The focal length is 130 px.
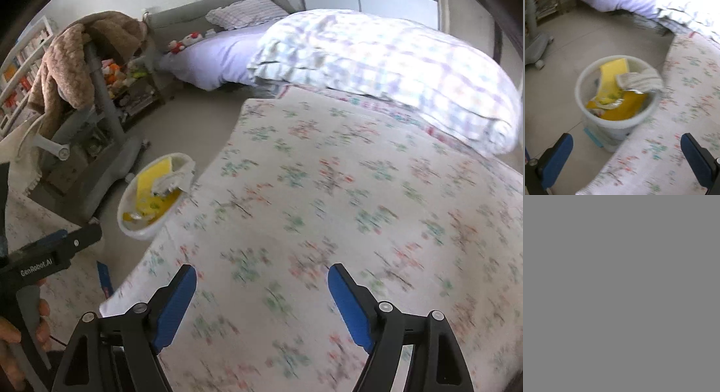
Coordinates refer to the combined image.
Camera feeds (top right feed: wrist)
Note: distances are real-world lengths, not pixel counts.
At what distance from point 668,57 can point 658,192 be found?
0.321 metres

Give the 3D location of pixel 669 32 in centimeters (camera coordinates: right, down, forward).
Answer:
(39.2, -54.2, 93.0)

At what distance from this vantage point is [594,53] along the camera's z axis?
772 mm

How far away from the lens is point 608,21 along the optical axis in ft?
3.282

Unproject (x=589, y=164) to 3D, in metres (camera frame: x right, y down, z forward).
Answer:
(-0.133, 0.264, 0.450)

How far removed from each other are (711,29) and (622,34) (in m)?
0.677

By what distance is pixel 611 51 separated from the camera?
78.0cm

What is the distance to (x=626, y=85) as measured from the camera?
25.5cm

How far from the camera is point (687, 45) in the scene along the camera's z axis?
1.100ft

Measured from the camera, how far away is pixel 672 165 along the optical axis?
0.178 m

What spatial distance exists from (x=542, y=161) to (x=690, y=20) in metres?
0.580

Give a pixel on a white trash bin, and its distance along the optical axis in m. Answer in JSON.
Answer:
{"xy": [580, 84], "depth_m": 0.275}

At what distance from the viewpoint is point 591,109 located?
0.260 metres

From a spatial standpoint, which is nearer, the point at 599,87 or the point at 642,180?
the point at 642,180

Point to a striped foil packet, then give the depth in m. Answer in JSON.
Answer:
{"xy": [642, 80], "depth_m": 0.249}

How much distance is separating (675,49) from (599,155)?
46.5 centimetres

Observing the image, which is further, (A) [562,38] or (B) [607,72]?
(A) [562,38]

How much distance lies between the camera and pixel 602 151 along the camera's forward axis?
18.84 inches

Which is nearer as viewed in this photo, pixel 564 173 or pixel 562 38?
pixel 564 173
